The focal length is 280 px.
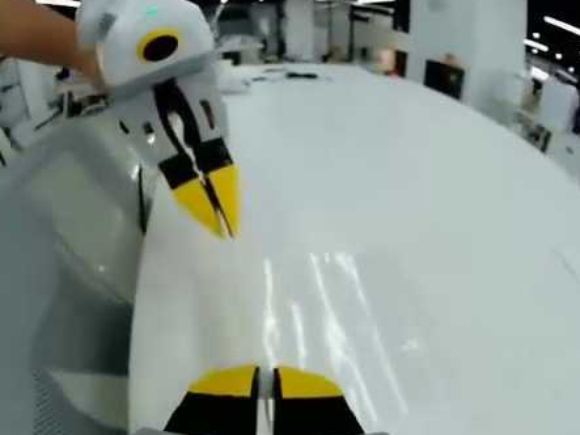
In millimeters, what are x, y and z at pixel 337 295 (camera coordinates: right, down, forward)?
(43, 69, 238)

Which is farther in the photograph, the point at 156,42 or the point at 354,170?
the point at 354,170

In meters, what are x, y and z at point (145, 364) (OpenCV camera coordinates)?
(-0.110, 0.115, 0.171)

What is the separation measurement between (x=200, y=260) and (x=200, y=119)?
0.468 feet

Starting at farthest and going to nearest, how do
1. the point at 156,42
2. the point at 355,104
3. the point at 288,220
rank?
1. the point at 355,104
2. the point at 288,220
3. the point at 156,42

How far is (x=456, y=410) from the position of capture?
0.482 ft

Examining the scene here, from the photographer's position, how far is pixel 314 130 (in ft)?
1.801

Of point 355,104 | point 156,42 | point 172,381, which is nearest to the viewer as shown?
point 156,42

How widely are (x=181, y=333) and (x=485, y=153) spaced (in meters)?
0.714

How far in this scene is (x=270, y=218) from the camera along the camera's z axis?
31.9cm

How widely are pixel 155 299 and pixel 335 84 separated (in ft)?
3.275

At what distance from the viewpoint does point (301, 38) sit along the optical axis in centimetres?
406.3

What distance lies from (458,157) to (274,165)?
1.295 feet

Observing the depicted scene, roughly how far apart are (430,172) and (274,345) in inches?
15.32

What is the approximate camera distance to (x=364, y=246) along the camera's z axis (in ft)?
0.944

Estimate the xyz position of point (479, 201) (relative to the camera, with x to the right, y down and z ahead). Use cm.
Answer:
(31.2, -3.0, 37.6)

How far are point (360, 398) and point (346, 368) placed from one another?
0.089ft

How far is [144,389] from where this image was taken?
15.5 centimetres

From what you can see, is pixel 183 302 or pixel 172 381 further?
pixel 183 302

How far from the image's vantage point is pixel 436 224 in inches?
12.68

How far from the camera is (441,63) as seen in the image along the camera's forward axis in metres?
1.842

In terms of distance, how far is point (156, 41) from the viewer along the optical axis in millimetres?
126
